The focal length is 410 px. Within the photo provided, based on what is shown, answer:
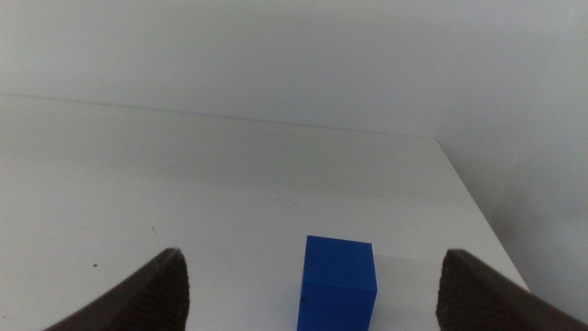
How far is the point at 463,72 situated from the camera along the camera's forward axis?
0.606 metres

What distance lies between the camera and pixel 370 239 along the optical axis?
394 millimetres

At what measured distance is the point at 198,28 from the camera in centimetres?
59.7

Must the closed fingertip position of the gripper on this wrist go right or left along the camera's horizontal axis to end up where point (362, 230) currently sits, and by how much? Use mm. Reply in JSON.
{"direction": "right", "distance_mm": 66}

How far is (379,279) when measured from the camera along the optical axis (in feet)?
1.131

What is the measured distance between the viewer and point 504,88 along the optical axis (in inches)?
24.18

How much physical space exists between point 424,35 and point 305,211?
326 mm

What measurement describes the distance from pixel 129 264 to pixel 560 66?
0.600m

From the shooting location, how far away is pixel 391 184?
500 millimetres

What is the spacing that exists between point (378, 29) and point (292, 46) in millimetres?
122

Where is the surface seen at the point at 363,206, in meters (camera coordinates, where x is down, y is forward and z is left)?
(0.042, 0.448, -0.082)

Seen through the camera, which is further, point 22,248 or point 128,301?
point 22,248

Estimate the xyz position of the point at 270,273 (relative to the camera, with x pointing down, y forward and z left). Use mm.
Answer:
(87, 342, 14)

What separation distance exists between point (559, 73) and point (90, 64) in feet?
2.216

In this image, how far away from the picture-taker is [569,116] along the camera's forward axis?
54.9 cm

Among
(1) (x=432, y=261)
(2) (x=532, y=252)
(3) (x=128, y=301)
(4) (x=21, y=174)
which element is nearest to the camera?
(3) (x=128, y=301)

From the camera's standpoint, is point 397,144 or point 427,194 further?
point 397,144

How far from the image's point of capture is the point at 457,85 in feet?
2.017

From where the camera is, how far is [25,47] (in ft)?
2.040

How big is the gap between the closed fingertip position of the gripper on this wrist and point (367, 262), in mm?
175

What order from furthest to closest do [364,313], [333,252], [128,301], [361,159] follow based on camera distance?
[361,159] → [333,252] → [364,313] → [128,301]

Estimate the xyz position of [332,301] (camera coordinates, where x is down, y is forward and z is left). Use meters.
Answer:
(0.086, 0.268, -0.029)

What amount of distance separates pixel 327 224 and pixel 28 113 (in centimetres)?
48.1

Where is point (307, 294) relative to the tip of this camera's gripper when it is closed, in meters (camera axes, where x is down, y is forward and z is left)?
(0.050, 0.149, -0.005)

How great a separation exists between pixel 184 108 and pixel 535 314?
0.623m

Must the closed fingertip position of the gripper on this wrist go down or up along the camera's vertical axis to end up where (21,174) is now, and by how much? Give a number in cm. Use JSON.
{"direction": "up", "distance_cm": 2.5}

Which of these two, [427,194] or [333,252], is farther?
[427,194]
